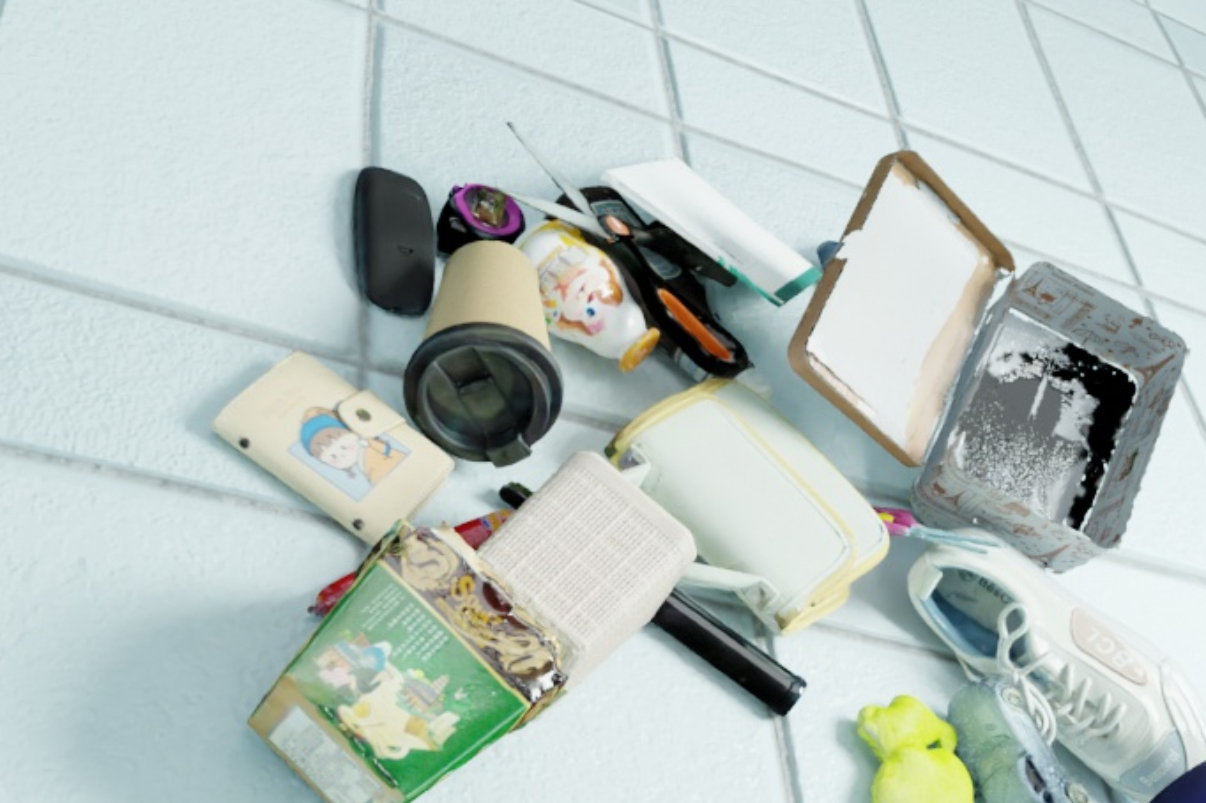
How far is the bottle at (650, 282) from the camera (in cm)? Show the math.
Endpoints: (583, 190), (748, 374)
Physical span: about 17.0 cm
Apparent span = sqrt((748 - 583)^2 + (374 - 190)^2) = 247 px
Focal length: about 1620 px
Distance from the camera = focal length * physical span / apparent span = 1620 * 17.0 / 247 = 111.5 cm
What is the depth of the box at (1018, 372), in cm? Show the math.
Endpoints: (823, 270), (1138, 492)
Physical span: about 25.7 cm
Apparent span = sqrt((1138 - 823)^2 + (492 - 270)^2) = 385 px
Distance from the camera = focal length * physical span / apparent span = 1620 * 25.7 / 385 = 108.1 cm
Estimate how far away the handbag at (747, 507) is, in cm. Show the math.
Endpoints: (654, 405), (847, 598)
Physical span: about 16.7 cm
Apparent span = sqrt((847 - 654)^2 + (598 - 405)^2) = 273 px
Distance from the camera = focal length * physical span / apparent span = 1620 * 16.7 / 273 = 99.1 cm
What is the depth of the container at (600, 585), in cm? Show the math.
Endpoints: (595, 453), (564, 689)
Physical span: about 12.9 cm
Apparent span = sqrt((595 - 564)^2 + (689 - 453)^2) = 238 px
Distance from the camera = focal length * physical span / apparent span = 1620 * 12.9 / 238 = 87.8 cm
